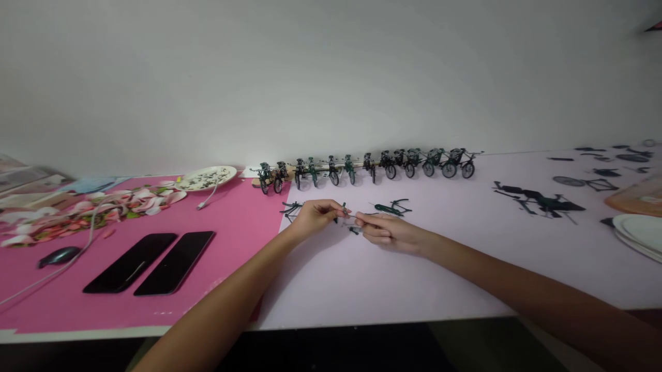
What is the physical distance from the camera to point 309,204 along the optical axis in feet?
1.056

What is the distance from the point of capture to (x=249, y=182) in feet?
2.087

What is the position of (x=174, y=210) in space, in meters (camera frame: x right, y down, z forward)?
(-0.499, 0.101, 0.522)

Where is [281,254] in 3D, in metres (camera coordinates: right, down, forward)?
(-0.084, 0.157, 0.284)

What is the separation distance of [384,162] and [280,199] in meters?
0.421

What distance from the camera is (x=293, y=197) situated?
517 mm

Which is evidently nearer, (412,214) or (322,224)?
(322,224)

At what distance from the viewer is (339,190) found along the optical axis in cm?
53.7

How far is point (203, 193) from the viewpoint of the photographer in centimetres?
59.3

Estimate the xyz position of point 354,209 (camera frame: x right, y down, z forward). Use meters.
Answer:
(0.069, 0.084, 0.453)

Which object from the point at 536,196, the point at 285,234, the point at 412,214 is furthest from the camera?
the point at 536,196

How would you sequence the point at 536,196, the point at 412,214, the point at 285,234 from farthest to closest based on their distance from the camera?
1. the point at 536,196
2. the point at 412,214
3. the point at 285,234

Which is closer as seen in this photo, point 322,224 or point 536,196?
point 322,224

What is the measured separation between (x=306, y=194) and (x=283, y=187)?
0.103 meters

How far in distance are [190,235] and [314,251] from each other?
0.446 metres

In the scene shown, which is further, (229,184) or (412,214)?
(229,184)

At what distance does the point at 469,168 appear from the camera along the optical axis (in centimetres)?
54.8

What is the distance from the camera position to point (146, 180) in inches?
28.61

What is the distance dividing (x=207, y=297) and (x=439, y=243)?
0.380 meters

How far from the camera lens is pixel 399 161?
637mm

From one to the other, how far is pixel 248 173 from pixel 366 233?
0.587m

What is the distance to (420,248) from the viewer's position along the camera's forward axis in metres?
0.286

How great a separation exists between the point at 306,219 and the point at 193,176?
1.966ft
